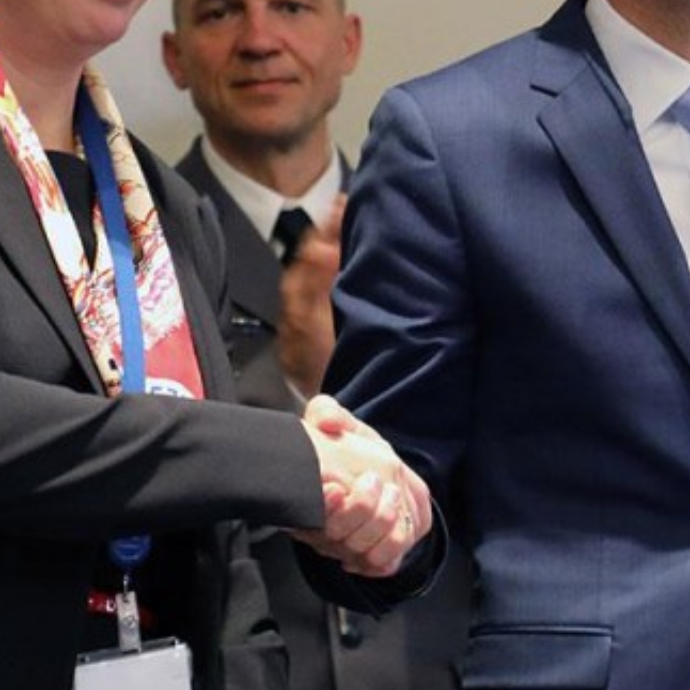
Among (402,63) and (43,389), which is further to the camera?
(402,63)

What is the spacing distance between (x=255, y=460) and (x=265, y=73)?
2172 mm

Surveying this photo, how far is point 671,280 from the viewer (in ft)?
7.61

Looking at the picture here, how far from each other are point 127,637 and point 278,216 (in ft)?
6.62

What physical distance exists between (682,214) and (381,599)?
0.43 m

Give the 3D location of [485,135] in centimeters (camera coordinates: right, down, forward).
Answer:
(12, -18, 242)

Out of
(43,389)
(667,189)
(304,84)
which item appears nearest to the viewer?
(43,389)

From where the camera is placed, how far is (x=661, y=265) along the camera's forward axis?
233cm

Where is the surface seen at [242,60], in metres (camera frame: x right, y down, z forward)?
(-0.15, -0.42, 4.13)

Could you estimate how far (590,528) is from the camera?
7.59ft

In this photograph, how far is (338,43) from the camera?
4223 millimetres

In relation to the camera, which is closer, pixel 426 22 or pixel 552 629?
pixel 552 629

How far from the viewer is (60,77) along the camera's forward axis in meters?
2.24

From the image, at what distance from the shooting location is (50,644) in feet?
6.60

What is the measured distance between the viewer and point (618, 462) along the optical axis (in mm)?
2306

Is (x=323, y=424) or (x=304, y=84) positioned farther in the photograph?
(x=304, y=84)

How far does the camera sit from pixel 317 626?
3663 mm

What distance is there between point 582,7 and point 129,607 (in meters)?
0.78

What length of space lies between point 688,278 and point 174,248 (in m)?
0.43

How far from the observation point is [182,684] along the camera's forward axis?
2.07 meters

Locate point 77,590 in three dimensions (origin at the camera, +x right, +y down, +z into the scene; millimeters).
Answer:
(-194, 179, 2040)

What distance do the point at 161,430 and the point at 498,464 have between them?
465mm

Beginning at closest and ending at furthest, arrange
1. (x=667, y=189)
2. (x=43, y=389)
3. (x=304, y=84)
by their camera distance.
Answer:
(x=43, y=389) < (x=667, y=189) < (x=304, y=84)
